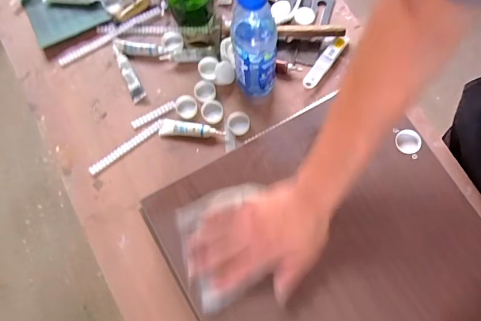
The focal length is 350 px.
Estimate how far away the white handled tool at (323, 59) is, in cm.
62.9
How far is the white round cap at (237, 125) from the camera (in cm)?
60.5
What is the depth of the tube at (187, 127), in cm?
59.6
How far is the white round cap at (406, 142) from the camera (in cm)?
51.6
